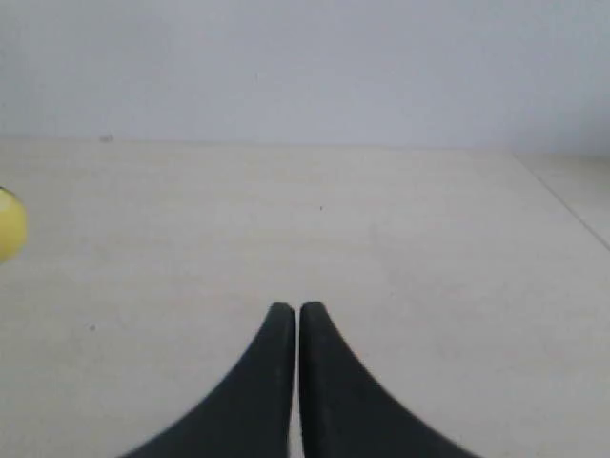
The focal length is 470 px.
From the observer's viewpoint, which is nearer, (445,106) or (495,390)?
(495,390)

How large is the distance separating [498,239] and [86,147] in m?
0.53

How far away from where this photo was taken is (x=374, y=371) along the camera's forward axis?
337mm

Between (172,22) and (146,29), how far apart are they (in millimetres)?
34

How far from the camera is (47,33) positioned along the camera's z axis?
1.938 feet

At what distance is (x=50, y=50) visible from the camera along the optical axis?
601 millimetres

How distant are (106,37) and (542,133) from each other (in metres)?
0.61

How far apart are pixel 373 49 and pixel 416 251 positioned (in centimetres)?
29.2

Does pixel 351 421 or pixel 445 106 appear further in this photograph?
pixel 445 106

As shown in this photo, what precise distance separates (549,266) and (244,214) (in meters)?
0.31

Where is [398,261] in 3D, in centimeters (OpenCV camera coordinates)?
(9.1, 5.0, 45.0)

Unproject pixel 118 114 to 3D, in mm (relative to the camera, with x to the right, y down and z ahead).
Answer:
(-254, -130, 648)

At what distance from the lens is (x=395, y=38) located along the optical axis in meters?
0.61

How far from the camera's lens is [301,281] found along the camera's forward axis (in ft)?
1.37

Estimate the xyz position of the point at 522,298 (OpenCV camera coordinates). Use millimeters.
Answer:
(192, 77, 415)

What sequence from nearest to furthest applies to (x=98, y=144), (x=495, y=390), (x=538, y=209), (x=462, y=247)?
(x=495, y=390), (x=462, y=247), (x=538, y=209), (x=98, y=144)

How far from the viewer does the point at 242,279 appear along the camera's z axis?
415mm

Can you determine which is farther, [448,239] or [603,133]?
[603,133]

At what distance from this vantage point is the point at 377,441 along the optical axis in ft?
0.20

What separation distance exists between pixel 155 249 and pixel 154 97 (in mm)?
273

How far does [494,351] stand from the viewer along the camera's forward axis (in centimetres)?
36.0

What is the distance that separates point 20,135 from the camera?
0.66 metres

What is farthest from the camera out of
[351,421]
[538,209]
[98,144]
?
[98,144]
